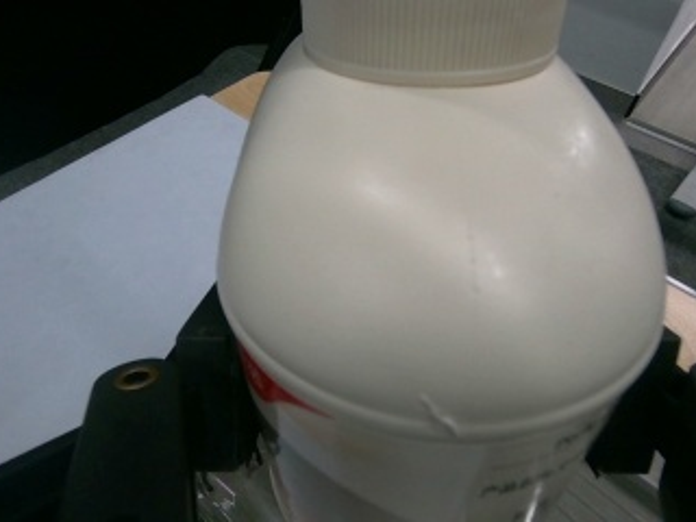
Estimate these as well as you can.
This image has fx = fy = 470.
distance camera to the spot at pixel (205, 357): 7.5 cm
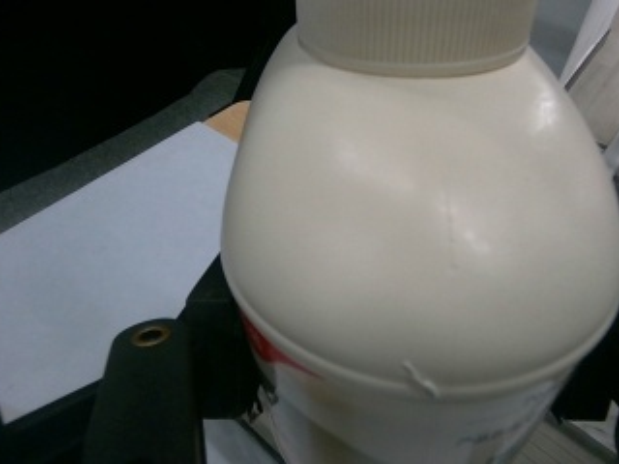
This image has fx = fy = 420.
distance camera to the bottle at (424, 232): 5.5 cm
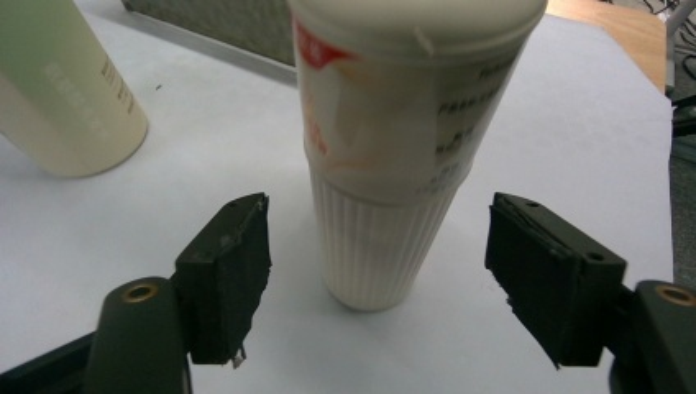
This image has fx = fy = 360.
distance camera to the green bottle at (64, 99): 20.3 cm
